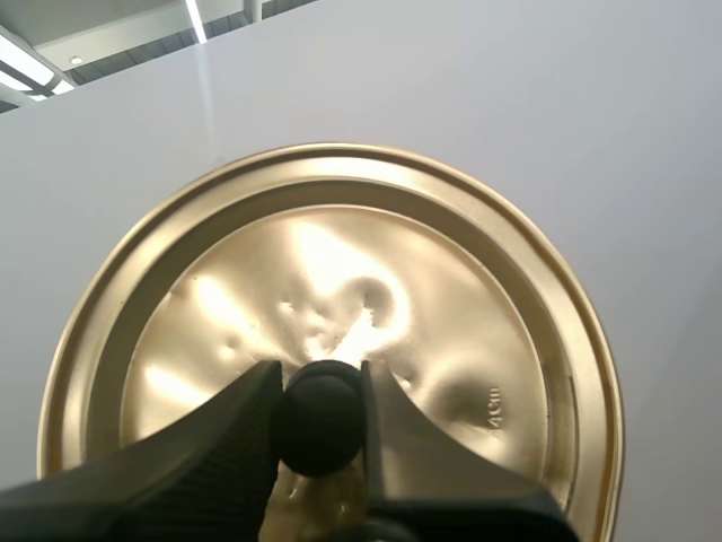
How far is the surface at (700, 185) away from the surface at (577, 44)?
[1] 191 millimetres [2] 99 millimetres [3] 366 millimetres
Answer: 1
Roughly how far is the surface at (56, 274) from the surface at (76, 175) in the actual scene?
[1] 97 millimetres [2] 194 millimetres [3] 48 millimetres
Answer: 1
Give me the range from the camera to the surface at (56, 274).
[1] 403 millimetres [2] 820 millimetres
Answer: 1
